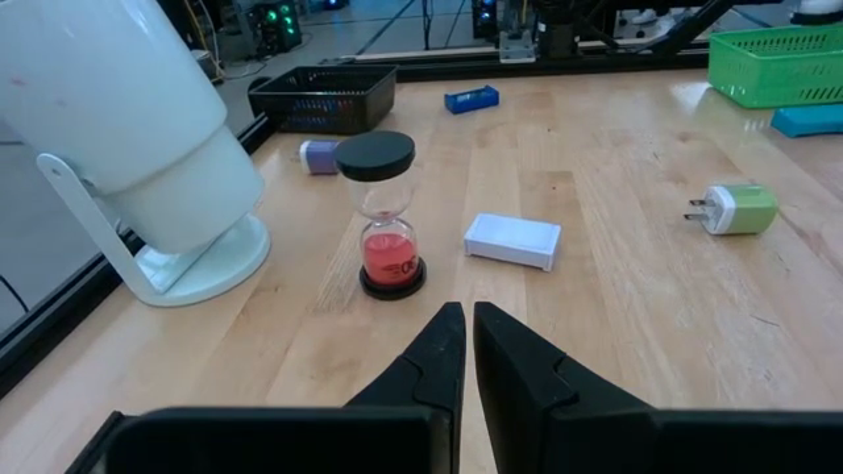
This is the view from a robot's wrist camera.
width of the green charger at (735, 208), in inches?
1.3in
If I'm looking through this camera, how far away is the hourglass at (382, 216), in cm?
25.5cm
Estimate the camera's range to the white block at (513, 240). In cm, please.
29.0cm
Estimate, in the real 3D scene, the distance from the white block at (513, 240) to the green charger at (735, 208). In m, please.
0.147m
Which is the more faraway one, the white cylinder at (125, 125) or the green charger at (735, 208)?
the green charger
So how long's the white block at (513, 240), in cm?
6.3cm
